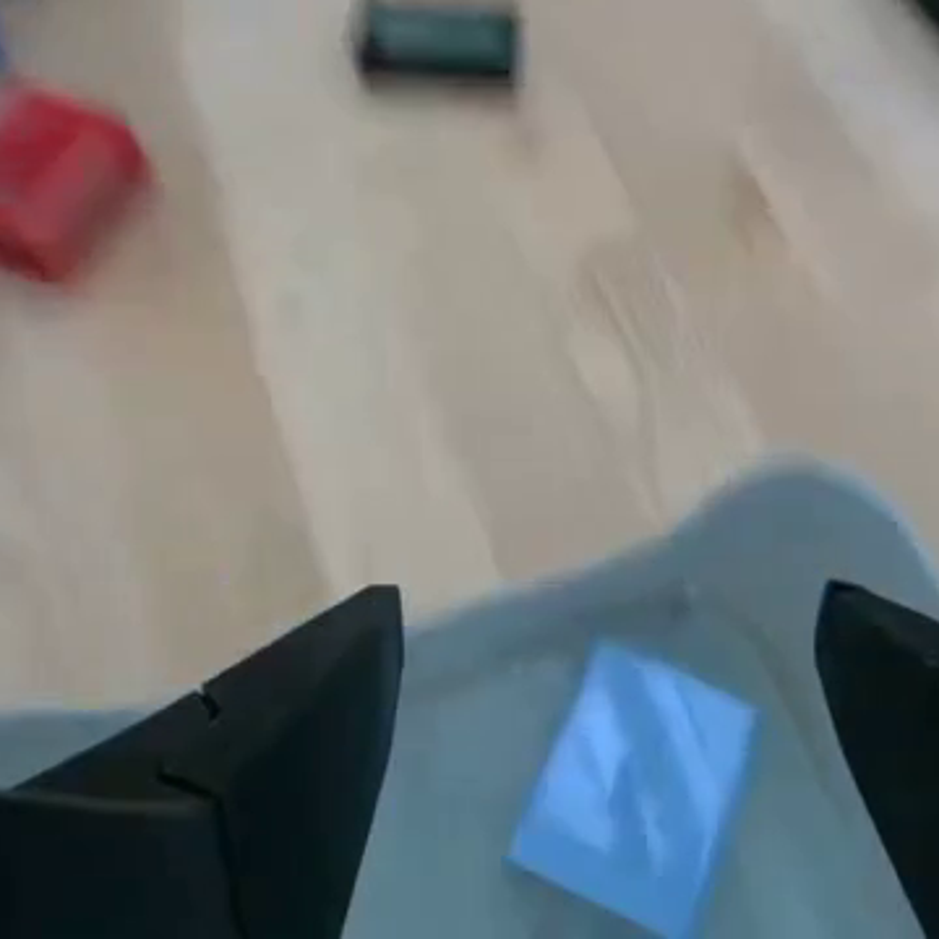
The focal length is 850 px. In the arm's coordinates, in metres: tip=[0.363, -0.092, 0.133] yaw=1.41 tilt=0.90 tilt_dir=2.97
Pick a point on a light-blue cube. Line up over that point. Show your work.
Light-blue cube: pixel (632, 786)
Where the gripper would land: (568, 771)
Error right in the image ≈ 0.015 m
Error up in the image ≈ -0.003 m
Image right, in the arm's axes = (cos(yaw), sin(yaw)) = (cos(1.41), sin(1.41)) = (0.160, 0.987)
Image up, in the arm's axes = (-sin(yaw), cos(yaw)) = (-0.987, 0.160)
Move = error right × image right + error up × image up = 0.015 × (0.160, 0.987) + (-0.003) × (-0.987, 0.160) = (0.005, 0.014) m
Target = tip + move = (0.363, -0.092) + (0.005, 0.014) = (0.368, -0.078) m
Distance to move = √(0.005² + 0.014²) = 0.015 m
Already lined up (within 0.02 m)? 0.015 < 0.02, so yes
